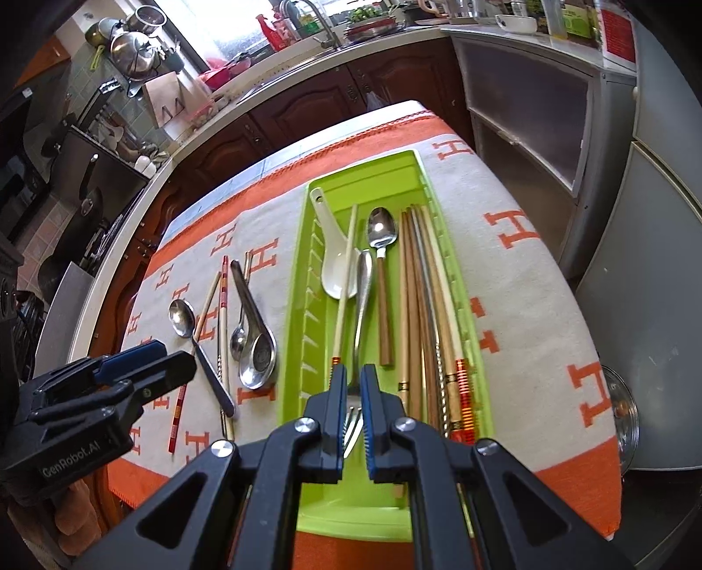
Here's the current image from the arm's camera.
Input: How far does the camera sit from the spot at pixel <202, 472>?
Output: Somewhere near 54 mm.
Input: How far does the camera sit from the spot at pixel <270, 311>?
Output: Somewhere near 258 mm.
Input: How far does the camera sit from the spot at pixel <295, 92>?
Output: Somewhere near 671 mm.
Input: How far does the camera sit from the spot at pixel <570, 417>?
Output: Somewhere near 115 mm.
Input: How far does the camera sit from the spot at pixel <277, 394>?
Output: Somewhere near 209 mm.
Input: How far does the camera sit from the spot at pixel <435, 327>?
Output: Somewhere near 180 mm.
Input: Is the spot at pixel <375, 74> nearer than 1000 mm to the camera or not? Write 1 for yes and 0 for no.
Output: 1
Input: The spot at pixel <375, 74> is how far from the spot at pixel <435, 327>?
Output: It's about 900 mm.
